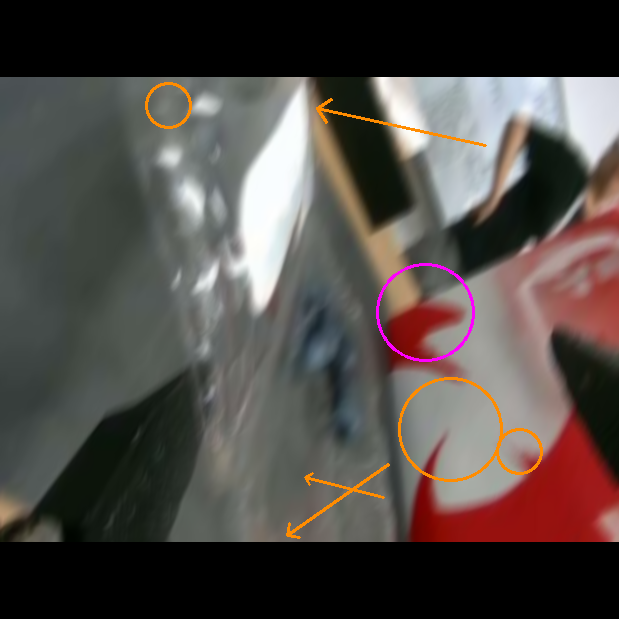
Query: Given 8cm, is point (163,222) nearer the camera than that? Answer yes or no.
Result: No.
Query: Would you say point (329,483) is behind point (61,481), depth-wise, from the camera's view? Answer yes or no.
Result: Yes.
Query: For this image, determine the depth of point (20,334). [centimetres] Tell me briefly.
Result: The photo places point (20,334) at a depth of 12.3cm.
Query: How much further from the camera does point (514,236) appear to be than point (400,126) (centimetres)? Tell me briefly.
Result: The depth offset of point (514,236) relative to point (400,126) is 107.3cm.
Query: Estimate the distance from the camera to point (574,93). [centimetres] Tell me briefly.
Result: In camera coordinates, point (574,93) has a depth of 227.1cm.
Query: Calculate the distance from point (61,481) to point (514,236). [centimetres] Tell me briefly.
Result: Point (514,236) lies at a distance from point (61,481) of about 185.1cm.
